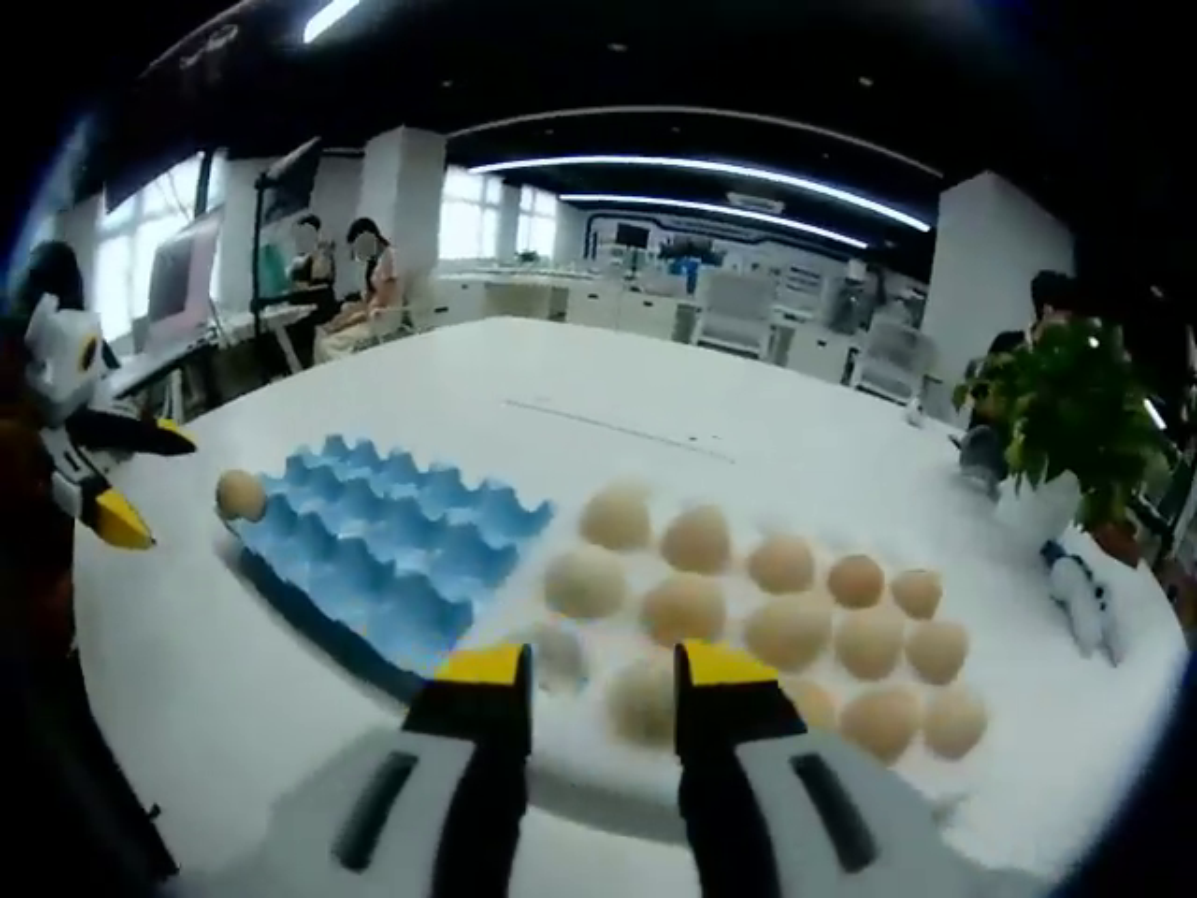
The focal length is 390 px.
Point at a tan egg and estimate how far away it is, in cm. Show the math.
Position in the image: (696, 543)
Opposite edges: (663, 539), (730, 539)
Span in the image = 730 − 663 = 67 px
True span ≈ 3.9 cm
Distance from the camera = focal length × true span ÷ span in the image = 390 × 3.9 ÷ 67 = 22.7 cm
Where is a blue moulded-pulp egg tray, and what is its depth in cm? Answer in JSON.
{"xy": [376, 552], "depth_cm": 19.2}
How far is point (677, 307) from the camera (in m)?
2.37
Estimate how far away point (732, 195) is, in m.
4.88
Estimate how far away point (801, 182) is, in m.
3.24
